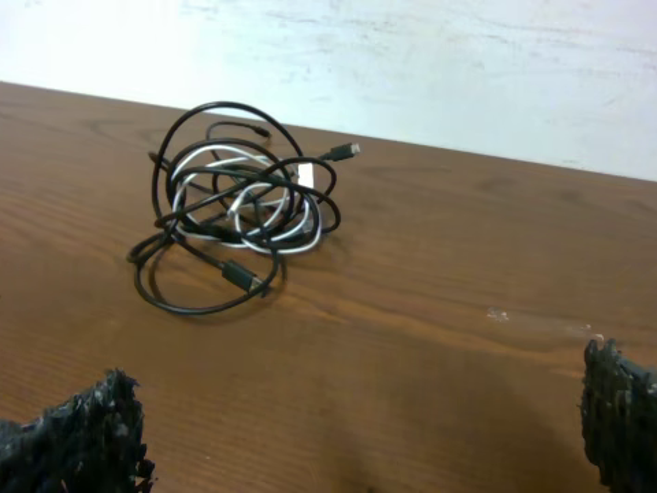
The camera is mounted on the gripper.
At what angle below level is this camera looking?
around 36°
